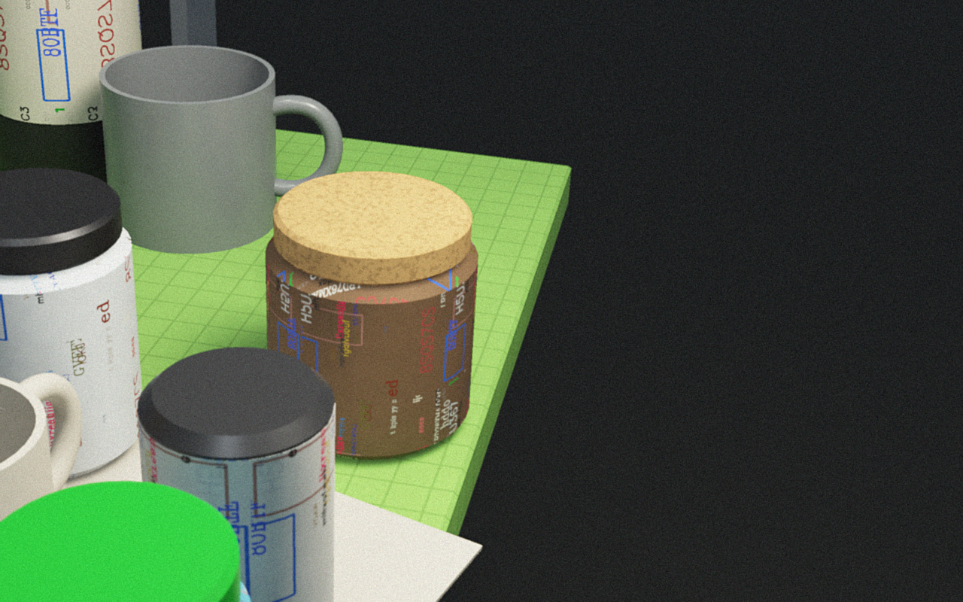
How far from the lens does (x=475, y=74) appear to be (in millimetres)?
3569

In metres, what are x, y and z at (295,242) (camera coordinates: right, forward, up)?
(-0.073, 0.548, 0.023)

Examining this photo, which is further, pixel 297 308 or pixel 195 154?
pixel 195 154

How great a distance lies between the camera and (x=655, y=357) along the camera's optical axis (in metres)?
2.369

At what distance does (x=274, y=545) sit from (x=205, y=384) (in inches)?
1.87

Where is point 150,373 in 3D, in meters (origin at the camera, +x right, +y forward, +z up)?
(-0.151, 0.636, -0.033)

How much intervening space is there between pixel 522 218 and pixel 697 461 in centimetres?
136.5

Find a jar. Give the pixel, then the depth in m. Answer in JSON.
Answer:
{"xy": [377, 305], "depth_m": 0.544}

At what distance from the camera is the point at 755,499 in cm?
202.8

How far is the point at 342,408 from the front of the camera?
56.8 centimetres

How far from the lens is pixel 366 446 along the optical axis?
0.576 meters

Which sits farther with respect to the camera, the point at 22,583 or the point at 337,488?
the point at 337,488

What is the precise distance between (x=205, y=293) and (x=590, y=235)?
209.9 cm

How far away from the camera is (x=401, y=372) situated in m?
0.562

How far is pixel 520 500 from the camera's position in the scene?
199.5cm

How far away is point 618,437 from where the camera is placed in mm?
2148

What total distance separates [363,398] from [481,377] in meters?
0.097

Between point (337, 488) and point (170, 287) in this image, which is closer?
point (337, 488)
